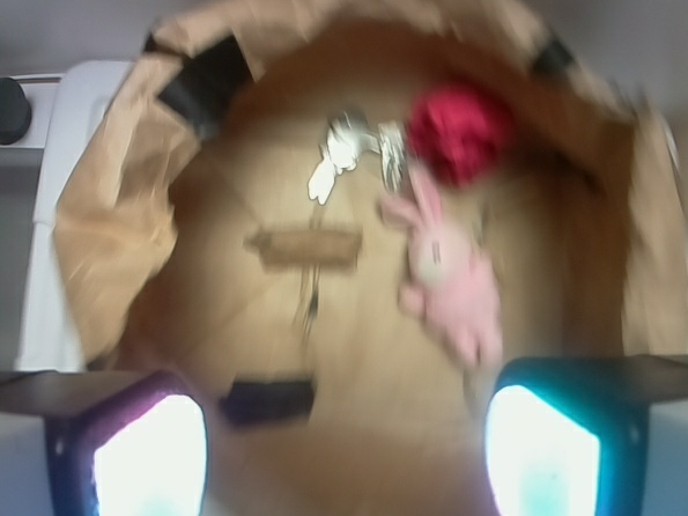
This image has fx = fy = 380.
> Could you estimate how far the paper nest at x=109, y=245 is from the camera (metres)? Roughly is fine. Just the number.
0.13
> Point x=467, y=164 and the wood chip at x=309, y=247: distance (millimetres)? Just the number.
102
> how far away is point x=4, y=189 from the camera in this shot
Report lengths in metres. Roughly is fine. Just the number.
0.24
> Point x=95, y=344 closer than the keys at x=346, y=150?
yep
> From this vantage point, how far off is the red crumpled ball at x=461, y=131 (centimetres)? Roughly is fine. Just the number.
21
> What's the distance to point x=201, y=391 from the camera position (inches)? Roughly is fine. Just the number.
8
